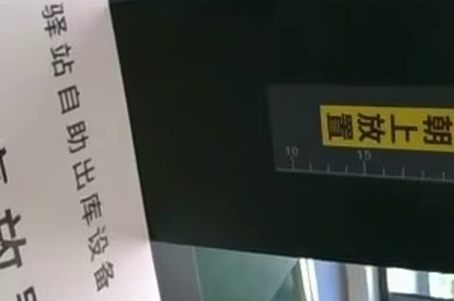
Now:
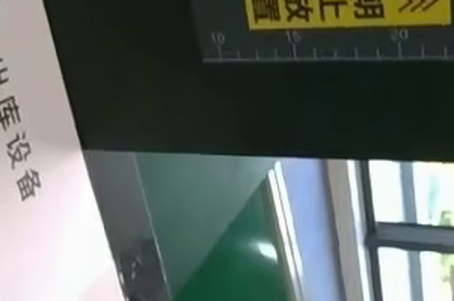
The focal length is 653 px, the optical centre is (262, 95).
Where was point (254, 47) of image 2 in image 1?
[326, 161]
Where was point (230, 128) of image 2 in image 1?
[296, 232]
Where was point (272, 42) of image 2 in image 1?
[343, 158]
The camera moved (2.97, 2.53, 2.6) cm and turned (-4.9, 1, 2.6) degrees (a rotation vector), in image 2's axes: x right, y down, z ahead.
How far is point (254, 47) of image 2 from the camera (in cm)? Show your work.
In image 1: (326, 161)
Lens distortion: small
Corrected for the turn = (326, 161) rotated by (4.9, -1, -2.6) degrees = (316, 102)
Disparity in x = 316 − 254 = 62 px
Pixels from centre = 316 − 262 = 54 px
Depth = (focal length × move right − pixels from centre × move ahead) ÷ disparity = (653 × 2.97 − 54 × 2.6) ÷ 62 = (1939.41 − 140.4) ÷ 62 = 1799.01 ÷ 62 = 29.0 cm
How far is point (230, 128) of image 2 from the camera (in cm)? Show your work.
In image 1: (296, 232)
Lens distortion: small
Corrected for the turn = (296, 232) rotated by (4.9, -1, -2.6) degrees = (289, 173)
Disparity in x = 289 − 230 = 59 px
Pixels from centre = 289 − 262 = 27 px
Depth = (focal length × move right − pixels from centre × move ahead) ÷ disparity = (653 × 2.97 − 27 × 2.6) ÷ 59 = (1939.41 − 70.2) ÷ 59 = 1869.21 ÷ 59 = 31.7 cm
